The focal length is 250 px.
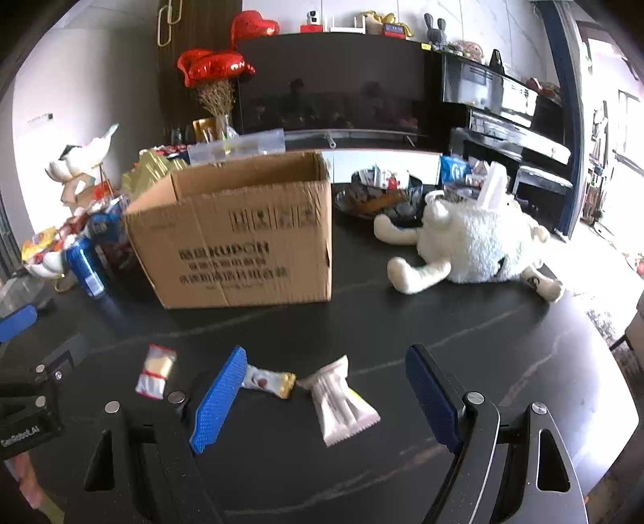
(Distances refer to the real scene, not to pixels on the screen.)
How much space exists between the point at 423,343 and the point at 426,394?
0.184 m

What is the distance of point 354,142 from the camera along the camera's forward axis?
1.341 metres

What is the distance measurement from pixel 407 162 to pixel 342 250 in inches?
46.23

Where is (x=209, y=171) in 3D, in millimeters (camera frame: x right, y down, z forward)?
(-171, -155, 313)

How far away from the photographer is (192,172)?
1.014ft

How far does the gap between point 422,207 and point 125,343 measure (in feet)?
1.879

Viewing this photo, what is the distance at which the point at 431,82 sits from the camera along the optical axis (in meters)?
1.154

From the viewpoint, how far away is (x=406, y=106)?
1301mm

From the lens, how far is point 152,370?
0.698 ft

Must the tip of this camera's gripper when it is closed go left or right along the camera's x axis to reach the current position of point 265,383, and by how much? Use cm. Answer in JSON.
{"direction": "left", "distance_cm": 5.7}

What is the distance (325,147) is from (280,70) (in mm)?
620

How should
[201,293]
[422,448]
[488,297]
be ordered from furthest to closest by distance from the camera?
[488,297] → [201,293] → [422,448]

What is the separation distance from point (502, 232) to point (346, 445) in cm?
32.3

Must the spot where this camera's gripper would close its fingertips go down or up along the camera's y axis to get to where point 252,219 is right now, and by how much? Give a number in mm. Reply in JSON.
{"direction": "up", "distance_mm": 90}

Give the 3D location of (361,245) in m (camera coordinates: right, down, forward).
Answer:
(0.059, -0.053, 0.403)

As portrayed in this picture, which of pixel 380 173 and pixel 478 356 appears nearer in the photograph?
pixel 478 356

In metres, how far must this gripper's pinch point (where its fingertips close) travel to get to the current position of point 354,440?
0.115

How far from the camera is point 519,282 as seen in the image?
32.5cm

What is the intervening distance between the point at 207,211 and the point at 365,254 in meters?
0.247

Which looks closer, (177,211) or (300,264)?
(177,211)

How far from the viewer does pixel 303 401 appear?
0.208 meters

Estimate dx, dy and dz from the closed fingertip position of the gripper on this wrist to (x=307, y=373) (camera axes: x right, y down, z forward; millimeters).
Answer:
(-19, 58, 102)

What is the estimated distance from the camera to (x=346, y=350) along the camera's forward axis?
0.251 metres

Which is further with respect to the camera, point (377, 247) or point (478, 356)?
point (377, 247)

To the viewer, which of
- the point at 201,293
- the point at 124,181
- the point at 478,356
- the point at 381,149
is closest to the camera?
the point at 478,356

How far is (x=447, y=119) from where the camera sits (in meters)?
1.149

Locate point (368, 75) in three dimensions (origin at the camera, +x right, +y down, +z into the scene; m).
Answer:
(0.269, -1.267, 1.156)
